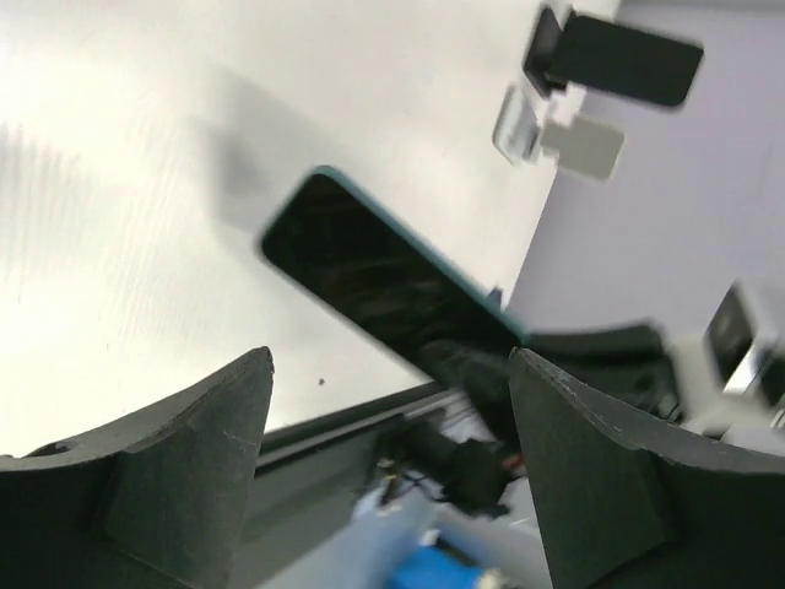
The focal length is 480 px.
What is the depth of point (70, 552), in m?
0.061
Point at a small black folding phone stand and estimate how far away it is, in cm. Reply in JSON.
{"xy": [597, 54], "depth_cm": 51.7}
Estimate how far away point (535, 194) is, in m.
0.751
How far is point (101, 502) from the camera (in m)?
0.064
